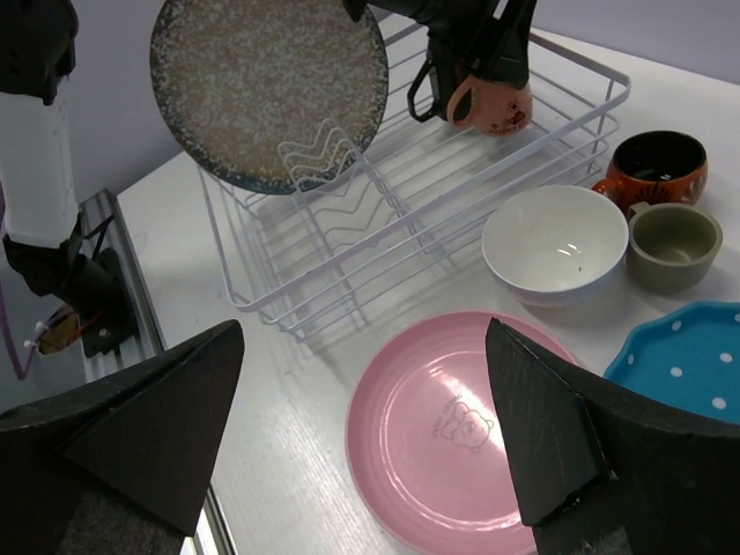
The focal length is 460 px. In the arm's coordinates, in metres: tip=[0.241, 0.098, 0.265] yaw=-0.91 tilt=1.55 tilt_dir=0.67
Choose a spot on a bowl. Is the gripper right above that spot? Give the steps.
Bowl: at (556, 239)
Going straight down, the gripper lands at: (477, 501)
Error right in the image ≈ 0.103 m
Error up in the image ≈ 0.212 m
Image right, in the arm's axes = (cos(yaw), sin(yaw)) = (cos(-0.91), sin(-0.91)) = (0.614, -0.790)
Image up, in the arm's axes = (-sin(yaw), cos(yaw)) = (0.790, 0.614)
Move = error right · image right + error up · image up = 0.103 · (0.614, -0.790) + 0.212 · (0.790, 0.614) = (0.231, 0.049) m
Target = tip + move = (0.241, 0.098) + (0.231, 0.049) = (0.472, 0.147) m
Length of the move = √(0.231² + 0.049²) = 0.236 m
Lined up (within 0.02 m)? 0.236 ≥ 0.02, so no
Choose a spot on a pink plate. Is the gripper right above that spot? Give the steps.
Pink plate: at (424, 444)
Going straight down, the gripper lands at: (477, 501)
Error right in the image ≈ -0.039 m
Error up in the image ≈ 0.046 m
Image right, in the arm's axes = (cos(yaw), sin(yaw)) = (cos(-0.91), sin(-0.91)) = (0.614, -0.790)
Image up, in the arm's axes = (-sin(yaw), cos(yaw)) = (0.790, 0.614)
Move = error right · image right + error up · image up = -0.039 · (0.614, -0.790) + 0.046 · (0.790, 0.614) = (0.012, 0.059) m
Target = tip + move = (0.241, 0.098) + (0.012, 0.059) = (0.253, 0.157) m
Length of the move = √(0.012² + 0.059²) = 0.060 m
Lined up (within 0.02 m)? 0.060 ≥ 0.02, so no
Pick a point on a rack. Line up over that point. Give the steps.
Rack: at (394, 202)
Going straight down, the gripper lands at: (477, 501)
Error right in the image ≈ -0.060 m
Error up in the image ≈ 0.343 m
Image right, in the arm's axes = (cos(yaw), sin(yaw)) = (cos(-0.91), sin(-0.91)) = (0.614, -0.790)
Image up, in the arm's axes = (-sin(yaw), cos(yaw)) = (0.790, 0.614)
Move = error right · image right + error up · image up = -0.060 · (0.614, -0.790) + 0.343 · (0.790, 0.614) = (0.234, 0.258) m
Target = tip + move = (0.241, 0.098) + (0.234, 0.258) = (0.475, 0.356) m
Length of the move = √(0.234² + 0.258²) = 0.348 m
Lined up before the move (within 0.02 m)? 0.348 ≥ 0.02, so no
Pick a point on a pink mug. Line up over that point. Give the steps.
Pink mug: at (500, 112)
Going straight down, the gripper lands at: (477, 501)
Error right in the image ≈ 0.081 m
Error up in the image ≈ 0.375 m
Image right, in the arm's axes = (cos(yaw), sin(yaw)) = (cos(-0.91), sin(-0.91)) = (0.614, -0.790)
Image up, in the arm's axes = (-sin(yaw), cos(yaw)) = (0.790, 0.614)
Move = error right · image right + error up · image up = 0.081 · (0.614, -0.790) + 0.375 · (0.790, 0.614) = (0.346, 0.166) m
Target = tip + move = (0.241, 0.098) + (0.346, 0.166) = (0.587, 0.264) m
Length of the move = √(0.346² + 0.166²) = 0.384 m
Lined up before the move (within 0.02 m)? 0.384 ≥ 0.02, so no
